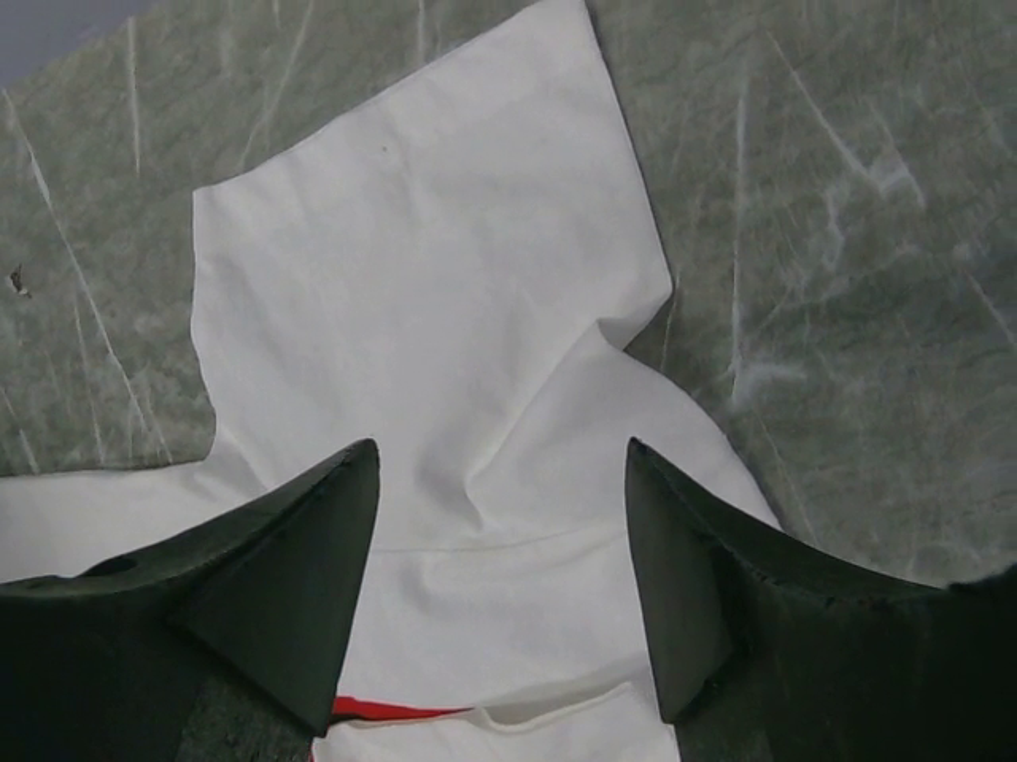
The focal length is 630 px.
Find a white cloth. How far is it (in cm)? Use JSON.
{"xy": [429, 281], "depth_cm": 24.0}
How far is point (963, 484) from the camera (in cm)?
19.1
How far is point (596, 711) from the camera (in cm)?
25.2
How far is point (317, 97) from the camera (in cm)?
24.3
